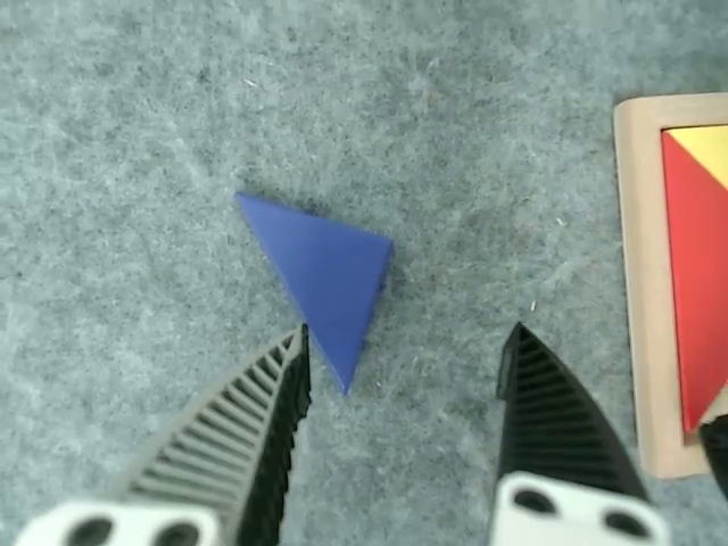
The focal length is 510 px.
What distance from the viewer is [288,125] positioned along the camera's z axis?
15.8cm

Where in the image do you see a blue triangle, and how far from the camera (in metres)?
[324, 274], 0.149 metres

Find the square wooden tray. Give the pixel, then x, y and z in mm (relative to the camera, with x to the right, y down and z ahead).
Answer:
(637, 286), at (88, 4, 166)

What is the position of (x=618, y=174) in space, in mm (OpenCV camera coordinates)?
(85, -33, 171)

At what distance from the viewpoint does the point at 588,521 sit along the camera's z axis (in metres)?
0.071

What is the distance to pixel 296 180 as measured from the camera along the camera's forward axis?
15.8 centimetres

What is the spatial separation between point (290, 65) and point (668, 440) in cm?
16.8

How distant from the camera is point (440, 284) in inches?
6.44

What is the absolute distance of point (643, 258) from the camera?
0.164 m

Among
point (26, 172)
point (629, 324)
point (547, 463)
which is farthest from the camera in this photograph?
point (629, 324)

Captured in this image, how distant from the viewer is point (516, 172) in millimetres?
167

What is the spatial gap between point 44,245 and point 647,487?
20.5cm

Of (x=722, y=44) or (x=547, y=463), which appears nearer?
(x=547, y=463)

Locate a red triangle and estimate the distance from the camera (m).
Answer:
(696, 262), 0.164 m

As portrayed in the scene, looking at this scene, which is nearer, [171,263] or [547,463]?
[547,463]

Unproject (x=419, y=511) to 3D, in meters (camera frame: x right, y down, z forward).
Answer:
(0.018, 0.075, 0.163)

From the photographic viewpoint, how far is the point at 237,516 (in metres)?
0.075

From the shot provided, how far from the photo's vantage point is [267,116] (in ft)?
0.517

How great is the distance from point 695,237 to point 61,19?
204 millimetres
